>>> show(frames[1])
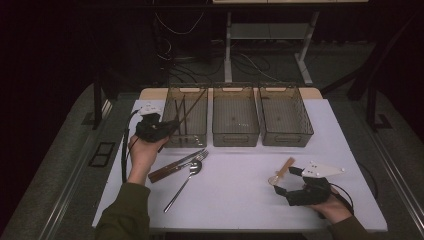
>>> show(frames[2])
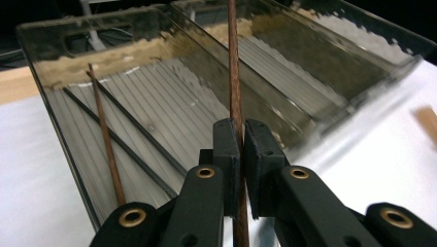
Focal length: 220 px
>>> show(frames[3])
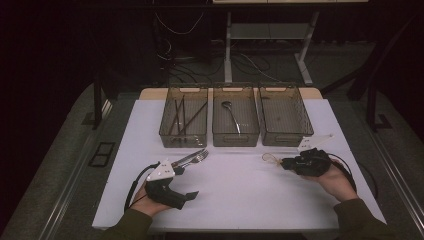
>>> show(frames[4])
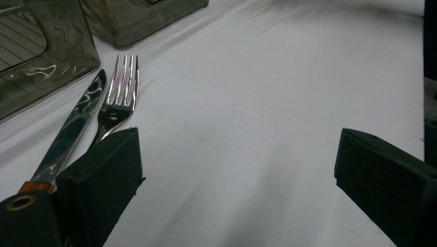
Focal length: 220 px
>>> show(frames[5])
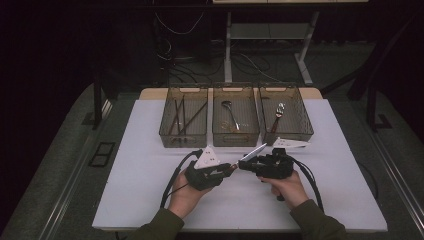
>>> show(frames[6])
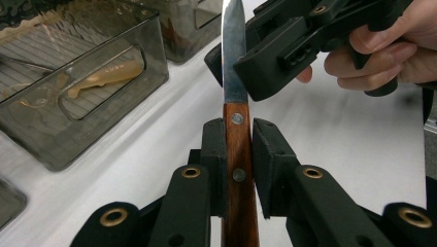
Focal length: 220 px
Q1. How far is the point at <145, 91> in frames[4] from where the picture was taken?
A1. 18.3 centimetres.

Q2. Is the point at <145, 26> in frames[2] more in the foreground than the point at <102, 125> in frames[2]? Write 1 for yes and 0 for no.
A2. 0

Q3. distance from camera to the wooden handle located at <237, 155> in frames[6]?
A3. 8.9 centimetres.

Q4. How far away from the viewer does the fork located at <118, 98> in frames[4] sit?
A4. 17.5 centimetres.

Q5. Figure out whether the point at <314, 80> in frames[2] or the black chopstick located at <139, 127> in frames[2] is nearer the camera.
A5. The black chopstick located at <139, 127> in frames[2].

